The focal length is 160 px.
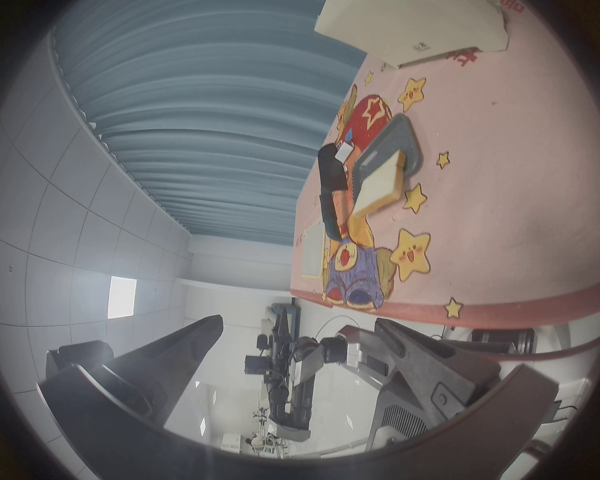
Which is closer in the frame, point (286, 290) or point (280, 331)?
point (280, 331)

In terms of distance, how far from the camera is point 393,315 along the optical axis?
0.601 feet

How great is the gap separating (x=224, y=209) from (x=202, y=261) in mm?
2114

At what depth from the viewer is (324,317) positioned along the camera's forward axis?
2310 mm

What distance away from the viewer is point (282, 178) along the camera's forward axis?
5.210 ft

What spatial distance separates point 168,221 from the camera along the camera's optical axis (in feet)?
8.41

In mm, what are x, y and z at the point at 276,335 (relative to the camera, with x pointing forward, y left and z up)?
(390, 64, -254)

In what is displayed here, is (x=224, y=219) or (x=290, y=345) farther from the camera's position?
(x=224, y=219)

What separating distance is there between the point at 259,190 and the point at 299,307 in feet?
9.13

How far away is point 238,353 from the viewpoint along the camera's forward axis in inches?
129.70

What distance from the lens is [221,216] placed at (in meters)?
2.57

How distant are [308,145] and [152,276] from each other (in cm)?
315.8

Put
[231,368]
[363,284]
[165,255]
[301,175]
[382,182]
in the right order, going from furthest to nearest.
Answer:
[231,368]
[165,255]
[301,175]
[363,284]
[382,182]

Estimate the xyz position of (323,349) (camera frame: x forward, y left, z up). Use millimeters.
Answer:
(411, -68, -318)

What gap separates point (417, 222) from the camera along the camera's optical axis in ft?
0.55

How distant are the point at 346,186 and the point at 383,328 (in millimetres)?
339

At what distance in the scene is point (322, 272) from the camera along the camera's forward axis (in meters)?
0.46
